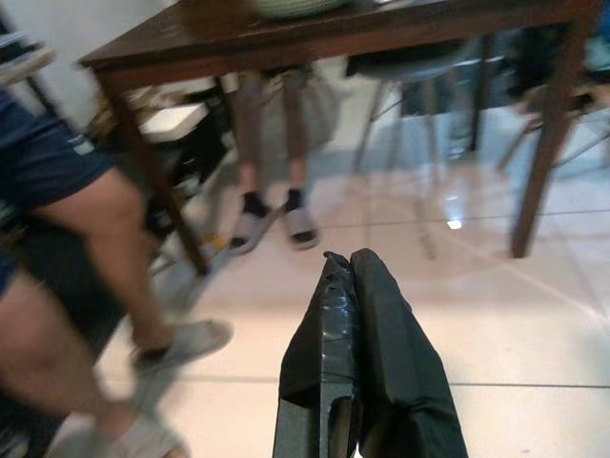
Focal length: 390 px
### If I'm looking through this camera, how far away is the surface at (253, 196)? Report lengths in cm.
approximately 136.4 cm

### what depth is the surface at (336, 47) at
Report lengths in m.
approximately 0.776 m

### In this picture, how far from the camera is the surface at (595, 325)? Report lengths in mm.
approximately 939 mm

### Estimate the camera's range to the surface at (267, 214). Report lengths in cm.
approximately 138.6 cm

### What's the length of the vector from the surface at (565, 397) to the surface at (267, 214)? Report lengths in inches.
approximately 38.5 in

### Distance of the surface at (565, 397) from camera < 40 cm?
no

